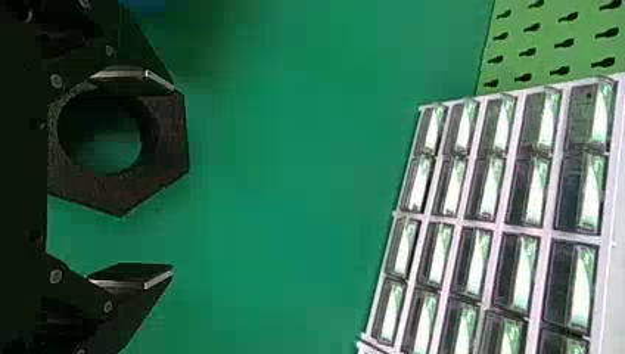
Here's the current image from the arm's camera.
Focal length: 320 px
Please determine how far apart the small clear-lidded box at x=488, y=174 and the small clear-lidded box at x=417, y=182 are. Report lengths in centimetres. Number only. 8.3
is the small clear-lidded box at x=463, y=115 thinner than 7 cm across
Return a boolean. true
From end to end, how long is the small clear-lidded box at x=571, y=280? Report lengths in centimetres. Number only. 7.3
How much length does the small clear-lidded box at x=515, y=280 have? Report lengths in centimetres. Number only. 7.2
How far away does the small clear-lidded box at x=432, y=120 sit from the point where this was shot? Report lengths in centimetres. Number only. 42.7
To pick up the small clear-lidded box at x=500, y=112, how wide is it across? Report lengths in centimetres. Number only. 3.0
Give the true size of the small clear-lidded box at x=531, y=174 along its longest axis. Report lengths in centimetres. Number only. 7.2
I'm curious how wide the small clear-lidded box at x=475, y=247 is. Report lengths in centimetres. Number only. 3.0
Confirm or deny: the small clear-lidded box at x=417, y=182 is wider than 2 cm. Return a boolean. true
